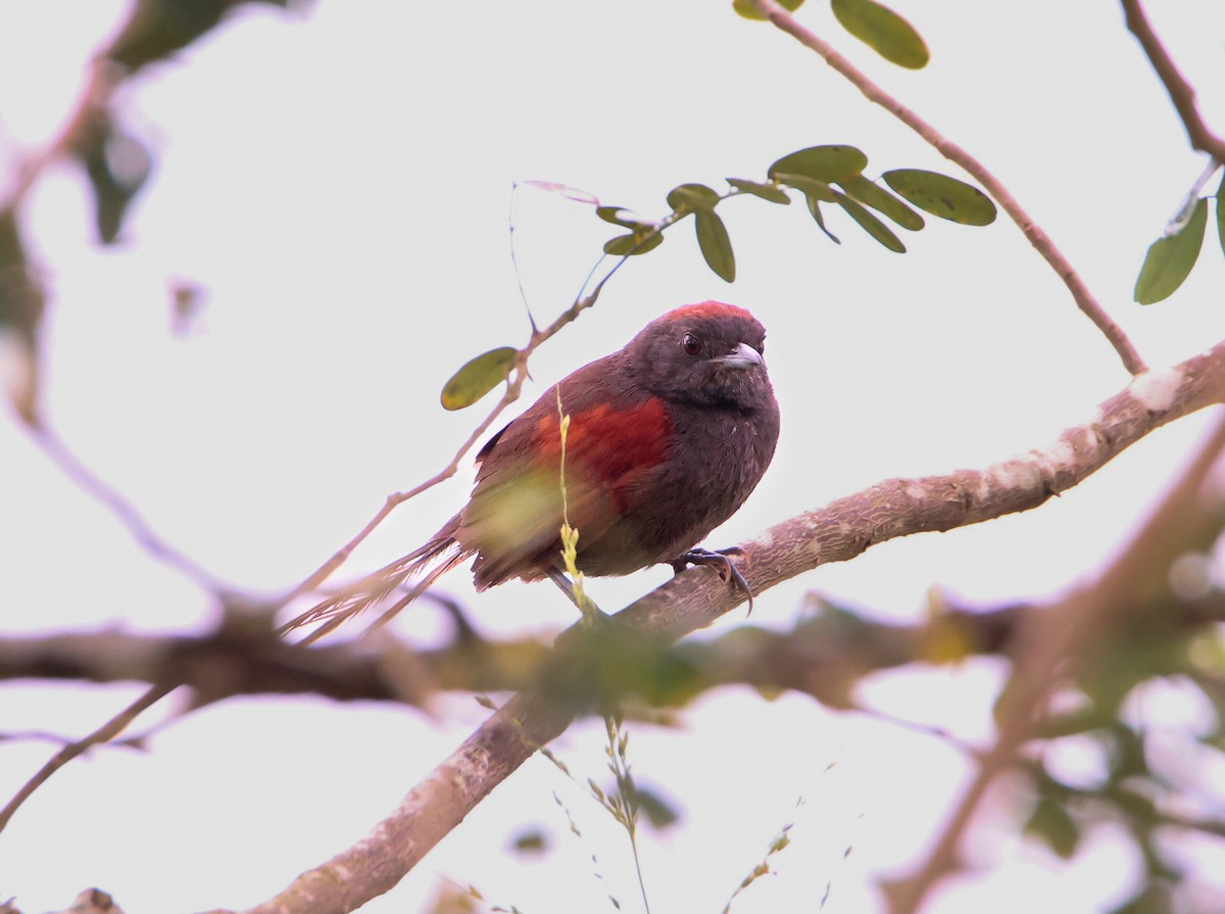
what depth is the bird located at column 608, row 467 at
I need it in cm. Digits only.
47.2
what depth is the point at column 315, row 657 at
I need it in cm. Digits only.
21.5
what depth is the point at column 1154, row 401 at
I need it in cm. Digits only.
45.8
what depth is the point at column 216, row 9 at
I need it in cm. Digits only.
22.8
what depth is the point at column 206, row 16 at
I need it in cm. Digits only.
22.7
